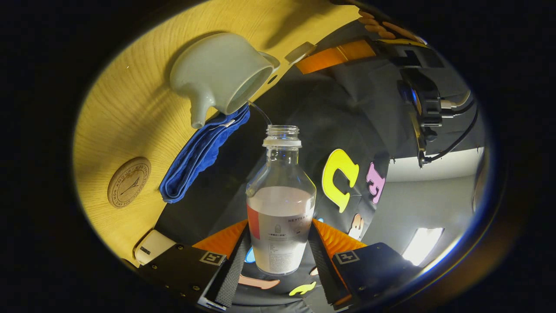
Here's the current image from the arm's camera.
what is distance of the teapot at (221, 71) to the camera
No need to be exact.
roughly 62 mm

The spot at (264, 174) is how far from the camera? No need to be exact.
roughly 101 mm

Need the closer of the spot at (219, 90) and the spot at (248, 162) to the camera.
the spot at (219, 90)

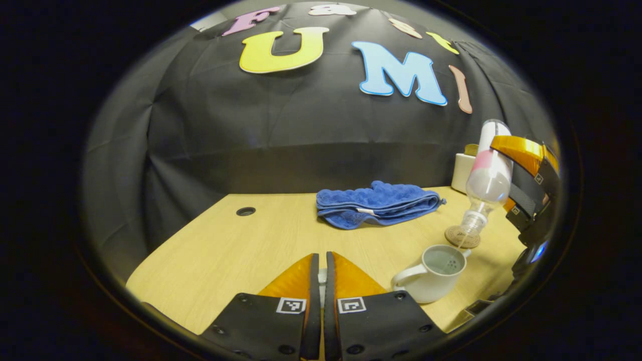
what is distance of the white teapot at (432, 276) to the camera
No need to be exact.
roughly 108 mm

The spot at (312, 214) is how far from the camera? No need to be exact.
roughly 415 mm

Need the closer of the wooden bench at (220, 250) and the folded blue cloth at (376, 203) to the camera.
the wooden bench

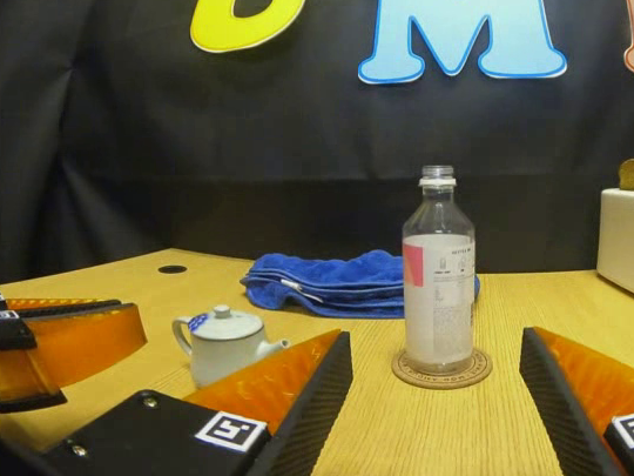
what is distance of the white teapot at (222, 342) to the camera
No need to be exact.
roughly 246 mm

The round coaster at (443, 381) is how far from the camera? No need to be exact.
roughly 278 mm

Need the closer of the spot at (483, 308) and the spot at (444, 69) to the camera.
the spot at (483, 308)

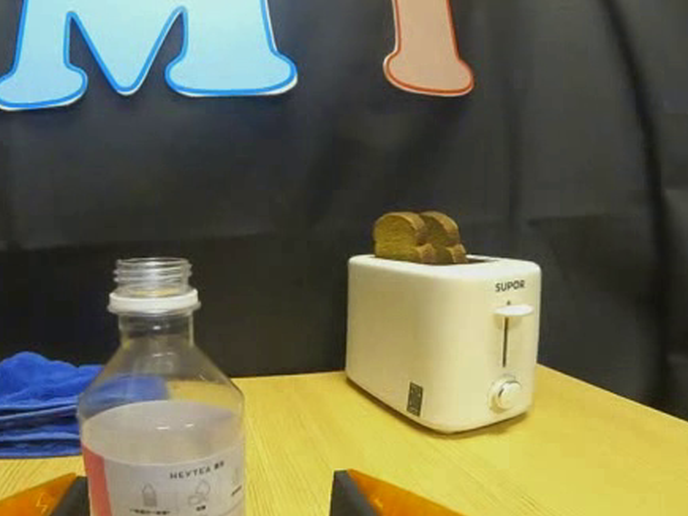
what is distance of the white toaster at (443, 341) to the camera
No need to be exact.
roughly 403 mm

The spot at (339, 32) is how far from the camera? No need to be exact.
roughly 572 mm

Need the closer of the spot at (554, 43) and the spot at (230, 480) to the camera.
the spot at (230, 480)

